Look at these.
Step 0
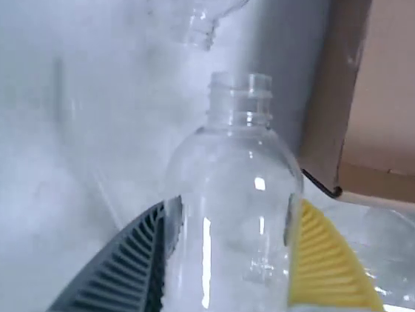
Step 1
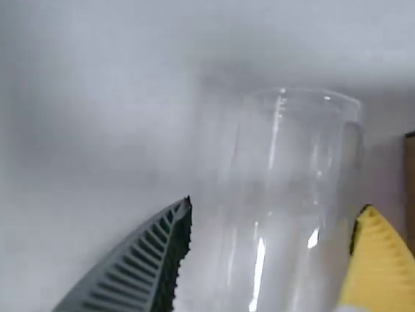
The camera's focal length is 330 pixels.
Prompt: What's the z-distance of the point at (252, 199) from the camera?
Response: 13.4 cm.

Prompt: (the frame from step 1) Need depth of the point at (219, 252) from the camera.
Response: 13.2 cm.

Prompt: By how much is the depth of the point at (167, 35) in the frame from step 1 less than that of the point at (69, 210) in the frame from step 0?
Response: 3.7 cm.

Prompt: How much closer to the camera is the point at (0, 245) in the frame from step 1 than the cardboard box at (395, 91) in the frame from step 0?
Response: 4.3 cm.

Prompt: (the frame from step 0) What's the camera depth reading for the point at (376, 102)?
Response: 17.9 cm.

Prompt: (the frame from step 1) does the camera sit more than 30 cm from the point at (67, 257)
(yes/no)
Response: No.

